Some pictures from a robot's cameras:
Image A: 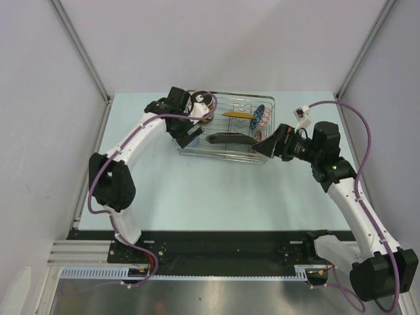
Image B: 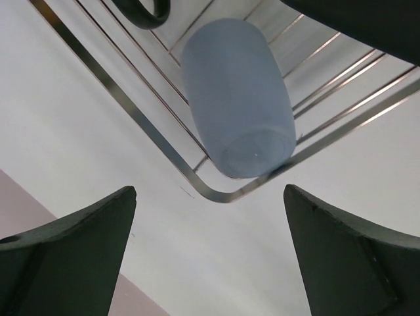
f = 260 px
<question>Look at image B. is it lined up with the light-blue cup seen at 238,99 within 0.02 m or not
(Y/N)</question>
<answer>N</answer>
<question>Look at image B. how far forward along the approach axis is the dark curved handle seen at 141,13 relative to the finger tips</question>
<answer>Something like 0.110 m.</answer>
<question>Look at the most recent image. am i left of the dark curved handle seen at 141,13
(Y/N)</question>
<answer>N</answer>
